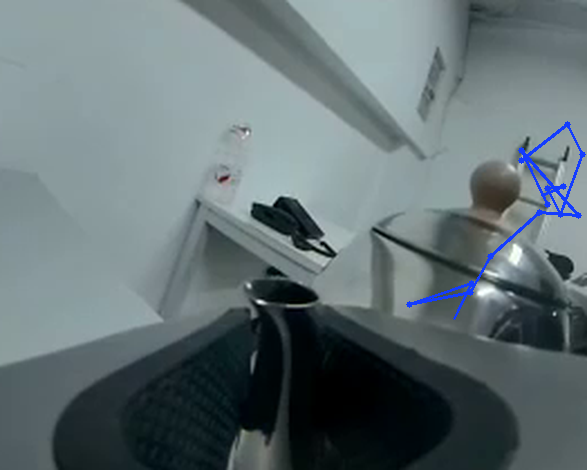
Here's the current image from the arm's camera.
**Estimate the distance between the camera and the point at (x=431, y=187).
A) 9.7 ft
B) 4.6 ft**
A) 9.7 ft

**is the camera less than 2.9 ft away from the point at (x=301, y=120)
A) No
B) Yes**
A) No

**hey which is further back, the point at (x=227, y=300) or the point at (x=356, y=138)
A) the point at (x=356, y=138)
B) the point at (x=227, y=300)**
A) the point at (x=356, y=138)

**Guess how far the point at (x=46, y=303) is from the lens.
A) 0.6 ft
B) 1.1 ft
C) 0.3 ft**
B) 1.1 ft

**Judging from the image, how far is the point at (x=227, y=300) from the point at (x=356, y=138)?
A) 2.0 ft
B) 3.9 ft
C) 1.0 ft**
B) 3.9 ft

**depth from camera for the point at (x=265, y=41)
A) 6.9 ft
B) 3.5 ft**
B) 3.5 ft

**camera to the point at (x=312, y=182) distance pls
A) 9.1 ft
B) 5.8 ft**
B) 5.8 ft

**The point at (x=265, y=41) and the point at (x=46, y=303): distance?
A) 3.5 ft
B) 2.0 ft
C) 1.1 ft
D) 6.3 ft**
A) 3.5 ft

